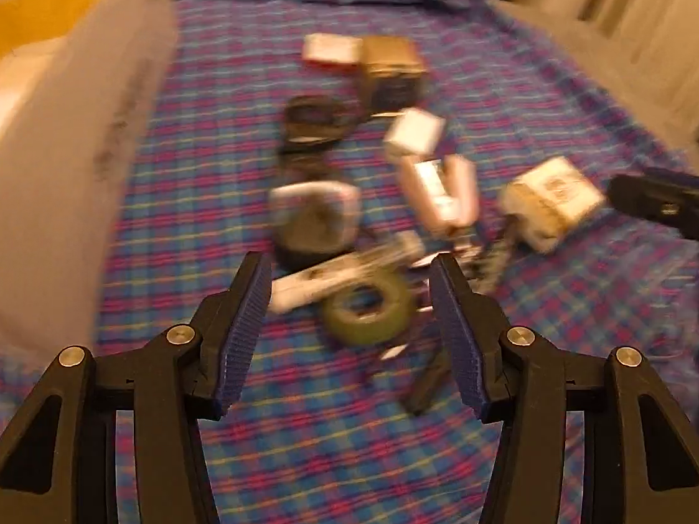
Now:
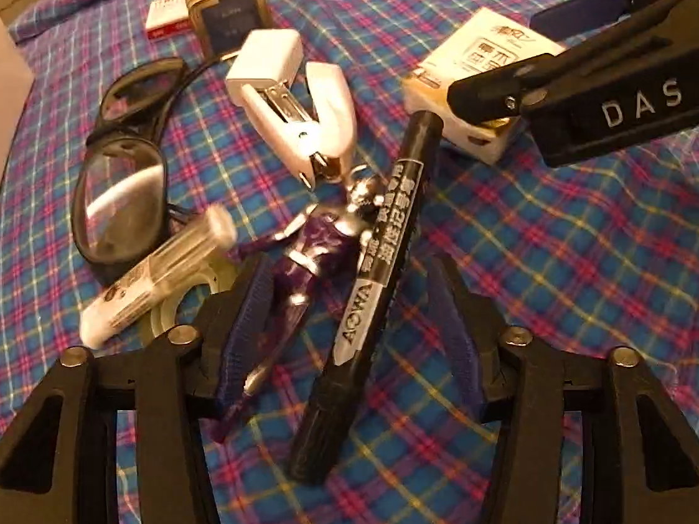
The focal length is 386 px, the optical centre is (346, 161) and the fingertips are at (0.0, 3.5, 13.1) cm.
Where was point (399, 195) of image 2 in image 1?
[498, 260]
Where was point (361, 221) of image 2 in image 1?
[471, 269]
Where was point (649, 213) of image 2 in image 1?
[621, 313]
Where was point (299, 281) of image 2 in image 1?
[428, 297]
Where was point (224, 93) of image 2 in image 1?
[374, 145]
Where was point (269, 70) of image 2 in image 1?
[419, 144]
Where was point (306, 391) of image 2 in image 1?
[421, 360]
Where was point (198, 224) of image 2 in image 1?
[393, 242]
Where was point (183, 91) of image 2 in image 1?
[349, 133]
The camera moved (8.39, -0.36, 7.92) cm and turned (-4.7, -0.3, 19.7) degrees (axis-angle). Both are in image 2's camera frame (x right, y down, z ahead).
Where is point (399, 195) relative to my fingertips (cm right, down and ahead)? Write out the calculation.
Match in image 1: (498, 260)
Lens distortion: too large to triangulate
Depth: about 13.2 cm
Right of the camera = (x - centre x) * depth / focal length = (399 - 346) * 13.2 / 386 = 1.8 cm
Down from the camera = (y - centre y) * depth / focal length = (195 - 161) * 13.2 / 386 = 1.2 cm
From the fingertips = (right, down, depth) - fingertips = (1.8, 1.2, 13.2) - (0.0, 3.5, 13.1) = (1.8, -2.3, 0.1) cm
Is that point where the fingertips would close? no
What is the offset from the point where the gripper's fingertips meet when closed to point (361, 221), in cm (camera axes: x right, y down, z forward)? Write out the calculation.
Match in image 1: (471, 269)
Lens distortion: too large to triangulate
Depth: about 14.0 cm
Right of the camera = (x - centre x) * depth / focal length = (361 - 346) * 14.0 / 386 = 0.5 cm
Down from the camera = (y - centre y) * depth / focal length = (221 - 161) * 14.0 / 386 = 2.2 cm
From the fingertips = (right, down, depth) - fingertips = (0.5, 2.2, 14.0) - (0.0, 3.5, 13.1) = (0.5, -1.3, 0.9) cm
Is that point where the fingertips would close? maybe
